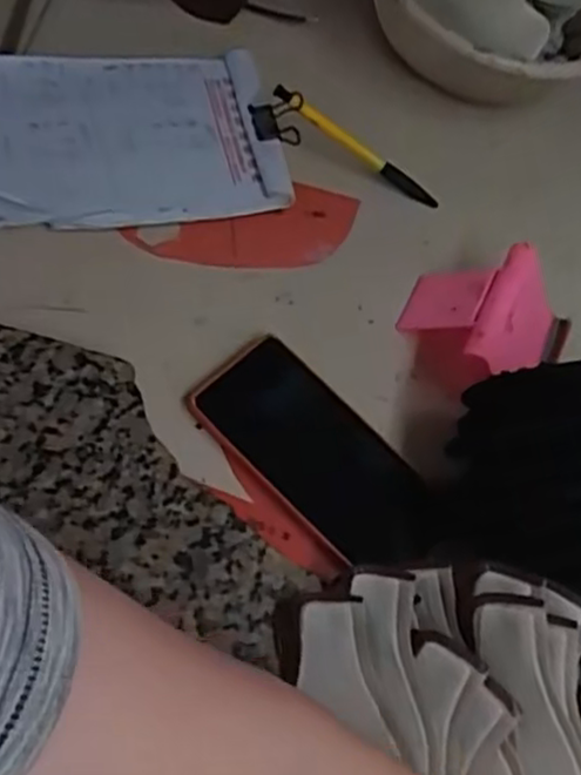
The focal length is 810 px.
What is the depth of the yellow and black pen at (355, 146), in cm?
57.4
